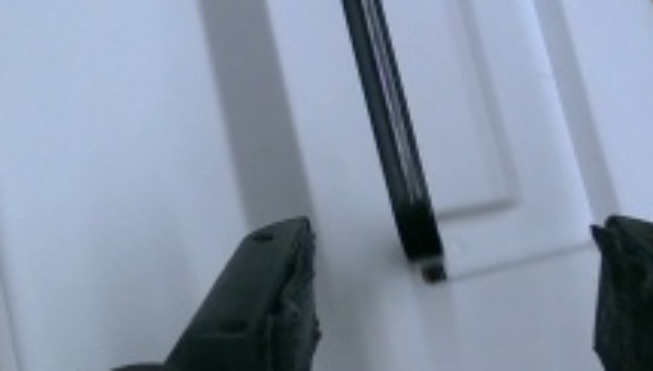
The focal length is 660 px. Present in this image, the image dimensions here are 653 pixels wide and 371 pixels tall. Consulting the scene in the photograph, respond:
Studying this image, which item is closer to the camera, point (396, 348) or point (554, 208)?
point (396, 348)

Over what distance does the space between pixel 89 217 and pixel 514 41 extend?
0.116 meters

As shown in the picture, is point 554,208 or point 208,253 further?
point 554,208

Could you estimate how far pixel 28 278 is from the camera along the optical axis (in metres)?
0.139

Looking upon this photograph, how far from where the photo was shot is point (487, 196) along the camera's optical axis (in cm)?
16.3

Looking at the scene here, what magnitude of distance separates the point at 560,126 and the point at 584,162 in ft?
0.039

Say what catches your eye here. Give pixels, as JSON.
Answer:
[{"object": "handle", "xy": [372, 53]}]

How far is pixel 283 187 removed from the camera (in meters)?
0.157

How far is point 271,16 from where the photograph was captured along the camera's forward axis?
17.4cm

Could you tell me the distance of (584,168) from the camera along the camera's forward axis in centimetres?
17.4

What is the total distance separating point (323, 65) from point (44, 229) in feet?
0.246

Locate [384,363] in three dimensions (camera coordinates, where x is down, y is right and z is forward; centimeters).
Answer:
(4.0, 1.3, 14.5)

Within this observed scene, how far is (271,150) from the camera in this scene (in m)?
0.162

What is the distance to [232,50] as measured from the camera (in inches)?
6.75

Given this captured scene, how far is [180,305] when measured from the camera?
0.141 metres

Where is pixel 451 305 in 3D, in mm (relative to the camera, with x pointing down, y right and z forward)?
(28, 30, 153)

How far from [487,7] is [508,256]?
0.226 feet
